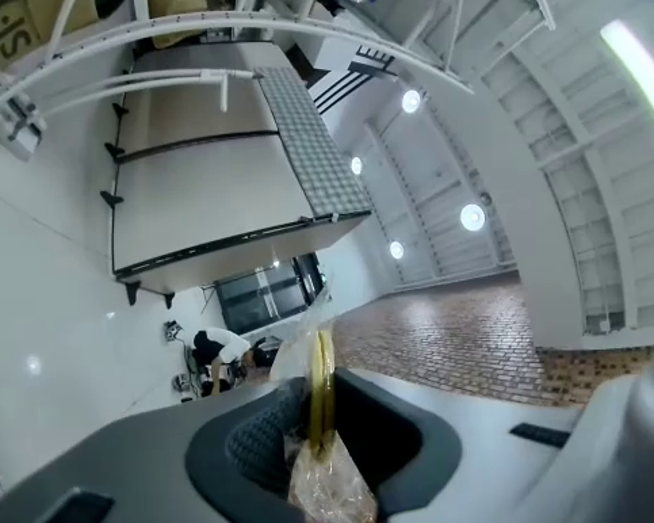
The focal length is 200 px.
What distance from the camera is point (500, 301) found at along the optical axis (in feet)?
7.784

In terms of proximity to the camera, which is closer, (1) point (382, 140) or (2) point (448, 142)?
(2) point (448, 142)

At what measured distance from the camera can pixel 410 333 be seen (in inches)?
106.41

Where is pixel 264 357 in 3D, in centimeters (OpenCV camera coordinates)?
(-98.6, 151.7, 297.0)

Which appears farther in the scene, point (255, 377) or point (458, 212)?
point (458, 212)

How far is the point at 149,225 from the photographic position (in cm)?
98.6

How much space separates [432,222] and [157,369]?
21.062 feet

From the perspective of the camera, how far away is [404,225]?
6.357 m

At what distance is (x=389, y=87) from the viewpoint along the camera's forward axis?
4.606 m

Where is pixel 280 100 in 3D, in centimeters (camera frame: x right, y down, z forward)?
(-42.0, -152.8, 164.5)

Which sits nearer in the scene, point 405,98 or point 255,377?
point 255,377

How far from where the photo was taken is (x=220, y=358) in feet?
5.425

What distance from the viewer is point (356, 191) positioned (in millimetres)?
1577

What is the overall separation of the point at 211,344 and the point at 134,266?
1.174 meters

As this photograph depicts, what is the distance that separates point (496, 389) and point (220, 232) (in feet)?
6.796

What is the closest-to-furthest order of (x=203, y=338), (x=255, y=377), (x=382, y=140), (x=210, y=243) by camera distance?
1. (x=210, y=243)
2. (x=203, y=338)
3. (x=255, y=377)
4. (x=382, y=140)

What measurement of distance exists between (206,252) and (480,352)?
2326 millimetres

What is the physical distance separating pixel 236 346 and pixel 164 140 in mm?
1903

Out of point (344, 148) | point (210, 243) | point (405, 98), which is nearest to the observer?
point (210, 243)

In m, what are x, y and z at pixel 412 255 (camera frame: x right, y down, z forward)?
(2.770, -0.213, 6.409)

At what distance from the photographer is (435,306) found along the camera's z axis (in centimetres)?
349.2

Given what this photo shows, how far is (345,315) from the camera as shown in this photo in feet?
19.329

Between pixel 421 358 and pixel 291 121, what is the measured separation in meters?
2.624
